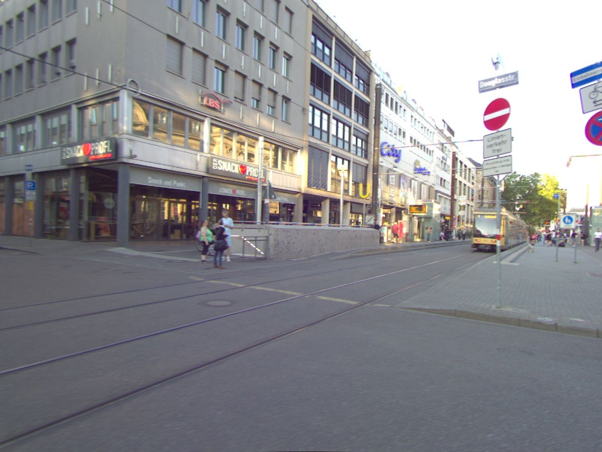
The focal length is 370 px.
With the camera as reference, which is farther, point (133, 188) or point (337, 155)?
point (337, 155)

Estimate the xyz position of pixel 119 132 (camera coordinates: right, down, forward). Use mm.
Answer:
(-8631, -4277, 17942)

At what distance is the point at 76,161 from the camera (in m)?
19.9

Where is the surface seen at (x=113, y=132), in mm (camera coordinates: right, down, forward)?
(-9264, -4470, 18661)

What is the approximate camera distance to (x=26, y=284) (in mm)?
8207

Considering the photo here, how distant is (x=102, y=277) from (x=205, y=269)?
2.91m

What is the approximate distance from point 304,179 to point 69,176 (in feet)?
53.6

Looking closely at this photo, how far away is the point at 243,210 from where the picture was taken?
30.8 metres

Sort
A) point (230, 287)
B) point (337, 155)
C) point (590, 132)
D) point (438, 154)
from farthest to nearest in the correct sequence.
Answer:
point (438, 154)
point (337, 155)
point (230, 287)
point (590, 132)

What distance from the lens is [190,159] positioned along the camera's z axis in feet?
69.4

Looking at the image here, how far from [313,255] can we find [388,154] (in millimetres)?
33792

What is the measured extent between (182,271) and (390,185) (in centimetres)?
4025

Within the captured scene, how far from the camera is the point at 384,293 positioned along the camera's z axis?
26.8 feet

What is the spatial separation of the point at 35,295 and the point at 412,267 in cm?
1132

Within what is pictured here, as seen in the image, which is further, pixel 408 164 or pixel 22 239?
pixel 408 164

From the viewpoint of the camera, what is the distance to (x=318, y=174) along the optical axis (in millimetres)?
33134

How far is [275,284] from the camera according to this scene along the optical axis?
29.6 ft

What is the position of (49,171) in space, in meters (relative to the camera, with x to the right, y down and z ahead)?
(-14.92, -3.07, 22.41)

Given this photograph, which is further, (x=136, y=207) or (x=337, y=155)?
(x=337, y=155)

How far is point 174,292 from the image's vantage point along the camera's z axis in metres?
7.84

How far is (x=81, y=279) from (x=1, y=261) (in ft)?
18.4

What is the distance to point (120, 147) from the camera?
58.1ft

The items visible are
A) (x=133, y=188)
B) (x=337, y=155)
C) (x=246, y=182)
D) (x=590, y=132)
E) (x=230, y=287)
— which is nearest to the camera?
(x=590, y=132)
